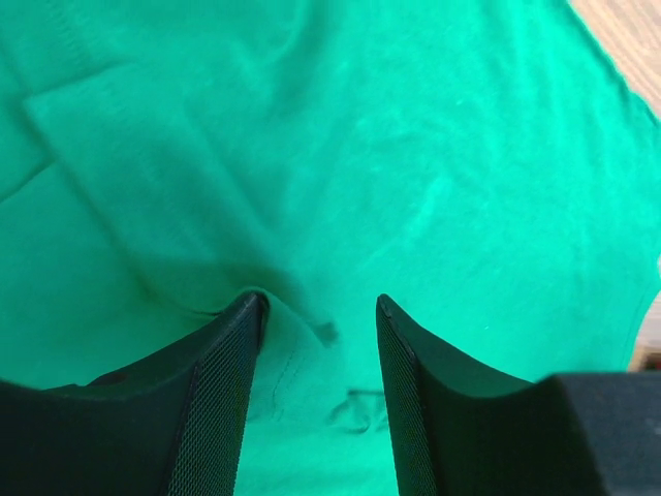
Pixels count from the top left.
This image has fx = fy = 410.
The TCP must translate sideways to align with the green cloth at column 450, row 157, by 7.4 cm to the right.
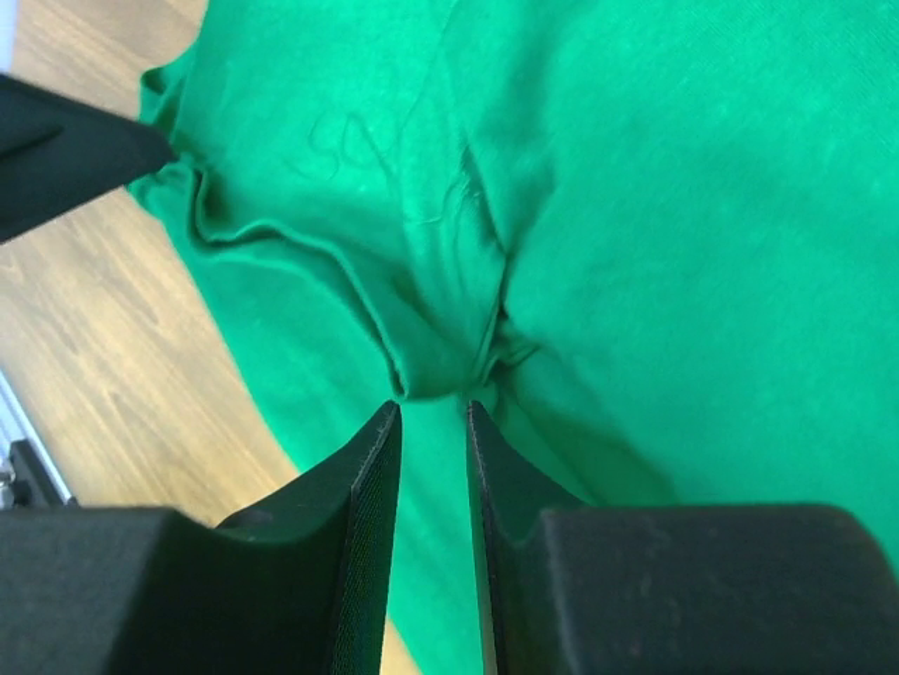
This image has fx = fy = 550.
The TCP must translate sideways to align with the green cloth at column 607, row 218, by 4.6 cm to the right.
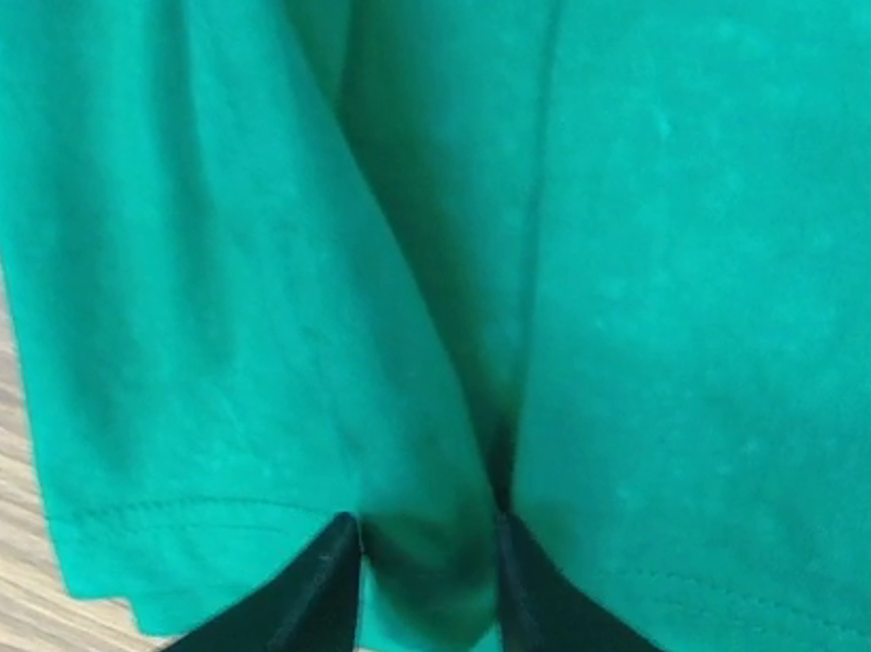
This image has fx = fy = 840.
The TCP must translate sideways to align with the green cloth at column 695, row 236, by 4.4 cm to the right.
